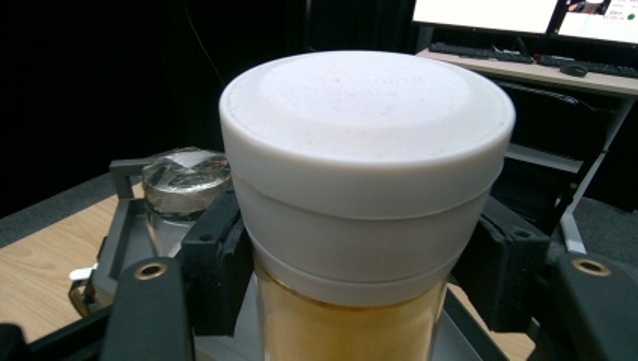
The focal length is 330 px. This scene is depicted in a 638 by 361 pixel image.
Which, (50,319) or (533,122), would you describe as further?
(533,122)

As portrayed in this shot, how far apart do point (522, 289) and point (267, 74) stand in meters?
0.07

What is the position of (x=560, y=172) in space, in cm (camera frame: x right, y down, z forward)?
(87.5, -2.9, 117.4)

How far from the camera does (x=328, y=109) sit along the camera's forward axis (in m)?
0.06

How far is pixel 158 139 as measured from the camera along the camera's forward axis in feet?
4.80

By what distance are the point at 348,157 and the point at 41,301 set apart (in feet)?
1.23

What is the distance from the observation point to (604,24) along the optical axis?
52.99 inches

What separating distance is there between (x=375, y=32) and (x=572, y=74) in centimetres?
134.4

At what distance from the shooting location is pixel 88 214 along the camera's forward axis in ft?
1.34

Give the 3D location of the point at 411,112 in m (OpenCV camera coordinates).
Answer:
(0.017, -0.013, 0.061)

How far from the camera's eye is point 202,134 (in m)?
1.46

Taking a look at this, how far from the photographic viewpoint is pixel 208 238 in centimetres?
7.3

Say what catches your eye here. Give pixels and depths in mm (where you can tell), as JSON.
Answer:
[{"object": "white-lidded jar", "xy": [369, 151], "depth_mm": 52}, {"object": "metal-lidded jar", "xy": [185, 176]}]

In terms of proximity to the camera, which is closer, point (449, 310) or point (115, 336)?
point (115, 336)

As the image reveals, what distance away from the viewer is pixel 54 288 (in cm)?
31.1

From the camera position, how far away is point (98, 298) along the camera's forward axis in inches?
11.37

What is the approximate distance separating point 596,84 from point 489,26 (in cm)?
54.6
